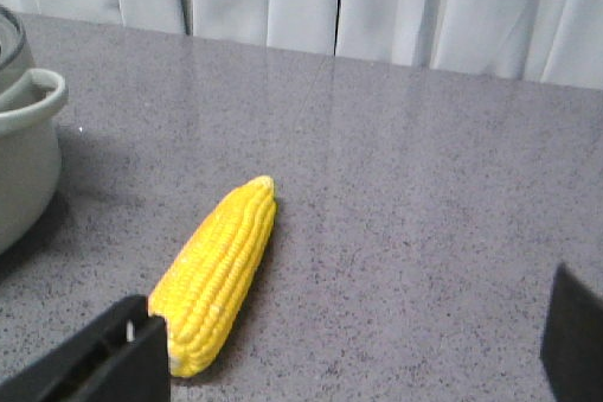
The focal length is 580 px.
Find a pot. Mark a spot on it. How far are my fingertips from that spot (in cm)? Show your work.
Where the fingertips would meet: at (356, 332), depth ~ 11.7 cm
Pot: at (14, 97), depth ~ 35.2 cm
Forward = object depth - fingertip depth = 35.2 - 11.7 = 23.5 cm
Right of the fingertips ~ -19.8 cm
Down from the fingertips ~ -7.7 cm
Distance = sqrt(forward**2 + right**2 + down**2) = sqrt(23.5**2 + (-19.8)**2 + (-7.7)**2) = 31.7 cm
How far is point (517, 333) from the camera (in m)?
0.39
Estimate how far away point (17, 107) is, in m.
0.35
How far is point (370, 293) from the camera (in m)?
0.41
